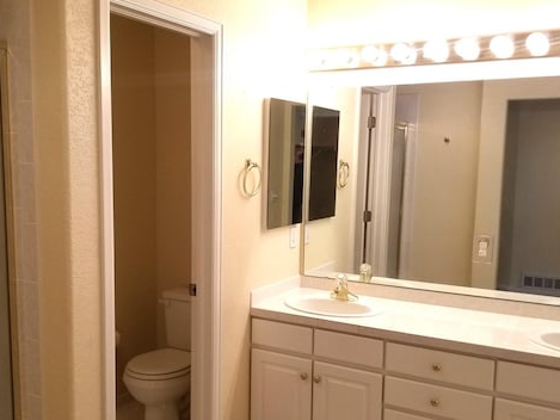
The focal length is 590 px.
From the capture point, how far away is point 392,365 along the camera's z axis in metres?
2.62

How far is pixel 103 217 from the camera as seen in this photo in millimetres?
1988

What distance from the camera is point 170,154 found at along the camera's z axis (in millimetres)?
3672

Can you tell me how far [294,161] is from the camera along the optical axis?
3192 mm

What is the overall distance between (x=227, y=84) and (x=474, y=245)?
1437 mm

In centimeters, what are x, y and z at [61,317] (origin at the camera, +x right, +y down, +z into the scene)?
(-73, 36, 192)

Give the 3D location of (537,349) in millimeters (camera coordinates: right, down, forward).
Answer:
(1024, 555, 2398)

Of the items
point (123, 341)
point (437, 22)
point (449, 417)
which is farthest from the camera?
point (123, 341)

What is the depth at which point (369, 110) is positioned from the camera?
3.21 m

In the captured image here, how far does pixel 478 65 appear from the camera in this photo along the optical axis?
9.64ft

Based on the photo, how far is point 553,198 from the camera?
2.80 metres

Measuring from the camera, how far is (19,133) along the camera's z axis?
1.95 meters

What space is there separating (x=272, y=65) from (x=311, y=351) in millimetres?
1407

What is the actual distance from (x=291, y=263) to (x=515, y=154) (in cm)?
125

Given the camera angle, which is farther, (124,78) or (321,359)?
(124,78)

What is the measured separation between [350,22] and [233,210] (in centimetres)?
125

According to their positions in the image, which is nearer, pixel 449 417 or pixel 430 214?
pixel 449 417

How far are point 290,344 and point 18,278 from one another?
4.40 ft

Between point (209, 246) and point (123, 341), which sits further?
point (123, 341)

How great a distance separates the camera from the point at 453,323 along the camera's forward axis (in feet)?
8.98

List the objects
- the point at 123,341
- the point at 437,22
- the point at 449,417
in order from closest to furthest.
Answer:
the point at 449,417
the point at 437,22
the point at 123,341

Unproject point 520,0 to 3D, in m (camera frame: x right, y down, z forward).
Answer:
(1.09, -0.96, 2.83)

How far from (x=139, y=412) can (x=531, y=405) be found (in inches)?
87.1
